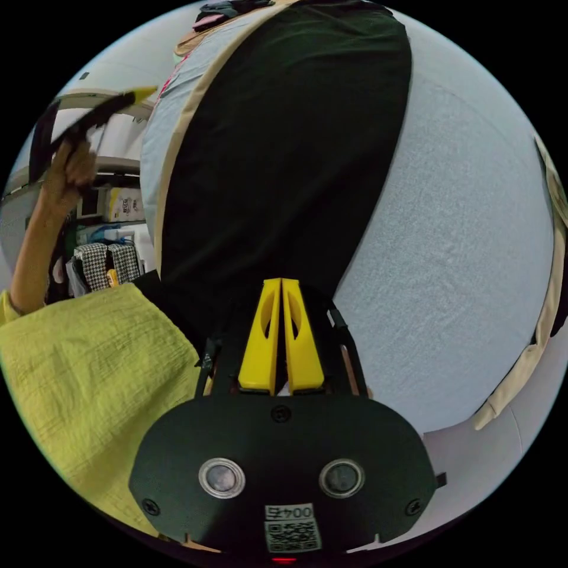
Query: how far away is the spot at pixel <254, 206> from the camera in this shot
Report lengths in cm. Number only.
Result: 27.7
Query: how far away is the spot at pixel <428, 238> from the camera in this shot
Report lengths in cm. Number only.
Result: 22.4
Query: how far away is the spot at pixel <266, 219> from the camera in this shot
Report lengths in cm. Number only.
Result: 27.8
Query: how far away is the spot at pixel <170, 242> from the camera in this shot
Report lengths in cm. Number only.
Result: 34.2
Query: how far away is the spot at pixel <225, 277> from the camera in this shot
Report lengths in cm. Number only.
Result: 34.2
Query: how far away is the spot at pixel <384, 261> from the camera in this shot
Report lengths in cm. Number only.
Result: 26.3
